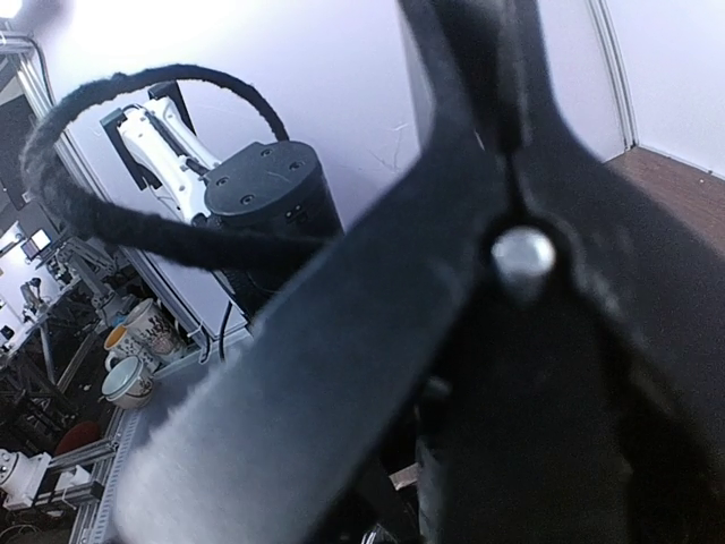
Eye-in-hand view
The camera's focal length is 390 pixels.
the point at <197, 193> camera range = 272 millimetres.
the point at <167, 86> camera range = 327 millimetres.
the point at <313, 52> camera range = 551 millimetres.
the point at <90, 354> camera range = 3166 millimetres.
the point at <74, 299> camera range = 3270 millimetres.
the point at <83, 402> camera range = 2491 millimetres.
